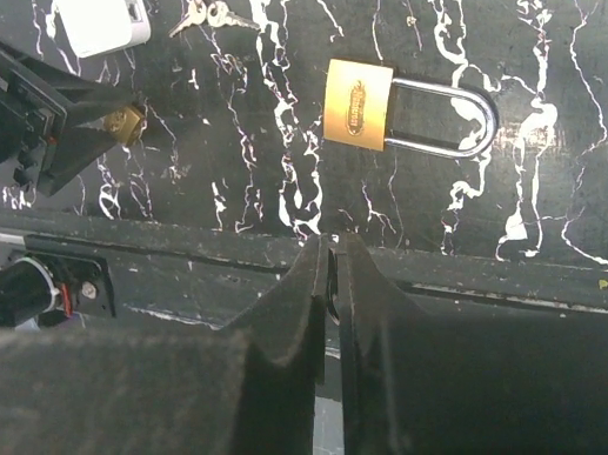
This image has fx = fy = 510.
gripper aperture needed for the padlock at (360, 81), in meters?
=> roughly 0.045 m
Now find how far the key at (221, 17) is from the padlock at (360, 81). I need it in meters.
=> My estimate is 0.123 m.
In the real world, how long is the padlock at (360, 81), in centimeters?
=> Looks like 11.4 cm.
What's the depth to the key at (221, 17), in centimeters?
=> Roughly 37.8 cm from the viewpoint.
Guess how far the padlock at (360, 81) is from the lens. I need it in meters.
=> Its depth is about 0.337 m.
